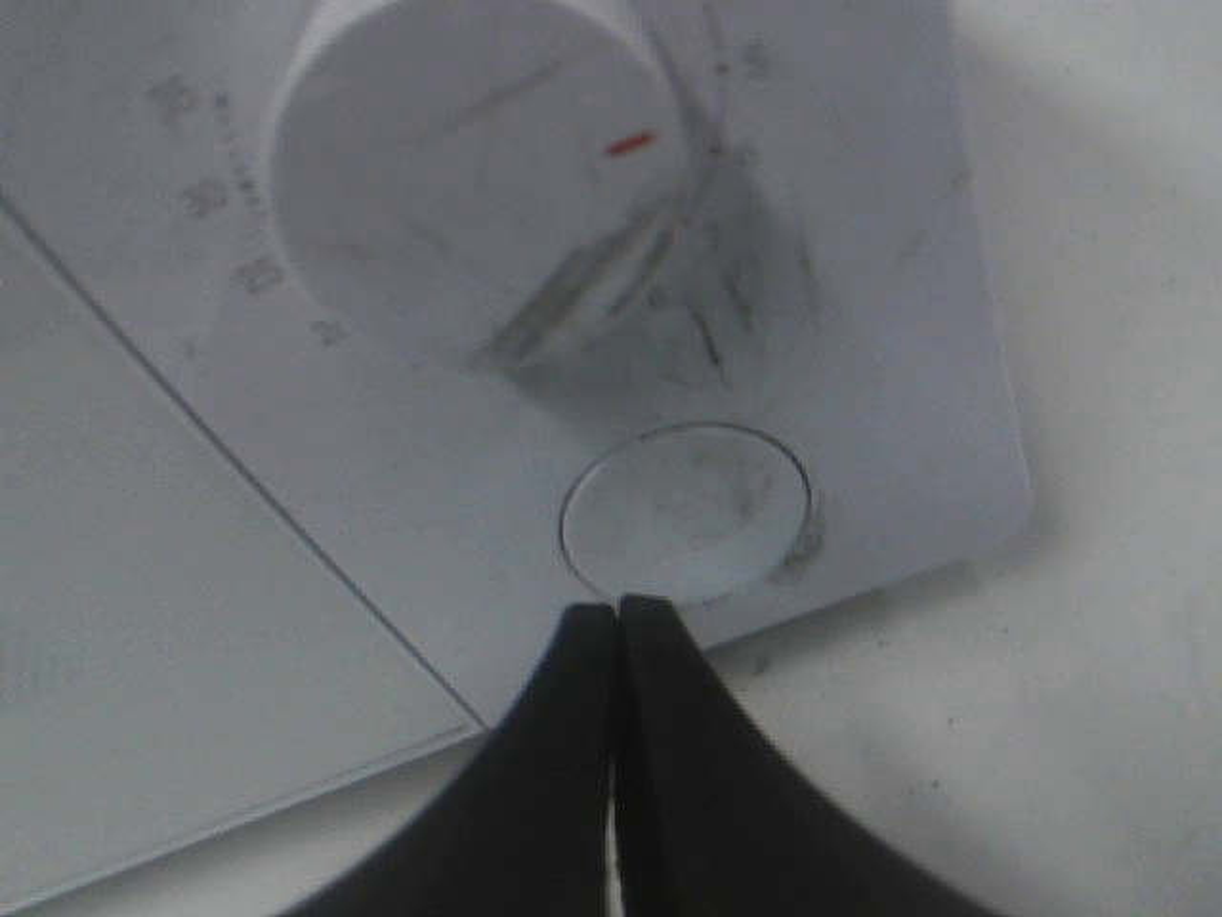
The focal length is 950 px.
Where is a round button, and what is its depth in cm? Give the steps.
Position in the image: (690, 505)
Edge pixels: (562, 549), (809, 481)
Size in pixels = sqrt((809 - 562)**2 + (549 - 481)**2) = 256 px
Real size ~ 3.6 cm
Distance = focal length * real size / size in pixels = 950 * 3.6 / 256 = 13.4 cm
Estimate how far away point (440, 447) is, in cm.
12.3
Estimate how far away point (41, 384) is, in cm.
11.2
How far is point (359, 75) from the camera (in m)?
0.077
